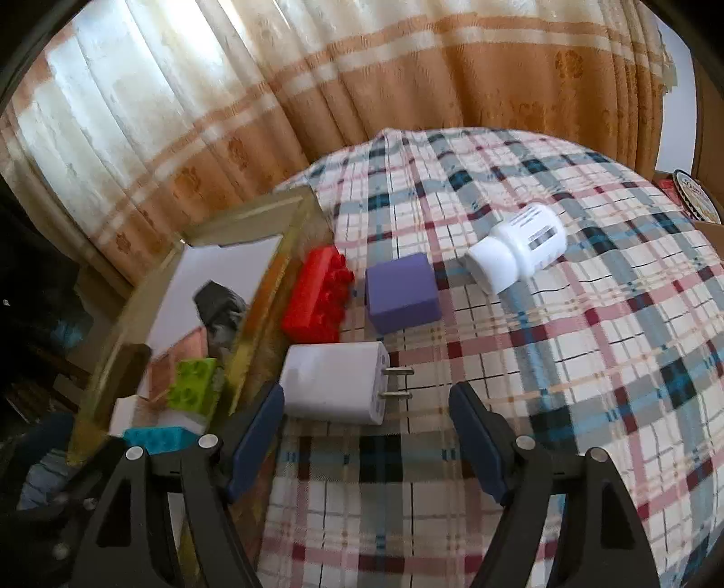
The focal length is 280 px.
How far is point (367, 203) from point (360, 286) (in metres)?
0.104

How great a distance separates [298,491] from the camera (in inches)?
4.66

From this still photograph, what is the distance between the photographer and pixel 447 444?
11.1 centimetres

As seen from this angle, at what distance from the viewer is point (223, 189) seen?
61.6 cm

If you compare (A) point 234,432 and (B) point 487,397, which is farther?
(B) point 487,397

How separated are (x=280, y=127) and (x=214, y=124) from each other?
14.6 cm

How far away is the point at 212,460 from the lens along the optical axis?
0.064 m

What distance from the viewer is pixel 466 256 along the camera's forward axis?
0.144 m

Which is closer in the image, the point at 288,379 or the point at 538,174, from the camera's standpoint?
the point at 288,379

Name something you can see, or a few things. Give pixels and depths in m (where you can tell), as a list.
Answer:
- white plug adapter (335, 385): 0.126 m
- checked tablecloth (588, 362): 0.103 m
- round tin (697, 199)
- purple block (401, 294): 0.148 m
- red brick (317, 299): 0.152 m
- white bottle (521, 249): 0.123 m

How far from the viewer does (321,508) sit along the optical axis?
0.110m

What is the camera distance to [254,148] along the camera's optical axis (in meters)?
0.503

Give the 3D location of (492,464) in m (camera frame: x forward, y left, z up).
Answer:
(0.066, -0.037, -0.045)

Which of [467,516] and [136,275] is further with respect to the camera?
[136,275]

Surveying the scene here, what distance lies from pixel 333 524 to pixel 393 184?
0.904 feet

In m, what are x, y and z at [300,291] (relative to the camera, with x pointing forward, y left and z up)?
(0.161, 0.038, 0.012)

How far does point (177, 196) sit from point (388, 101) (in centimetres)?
53.5

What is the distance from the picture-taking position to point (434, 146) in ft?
0.894
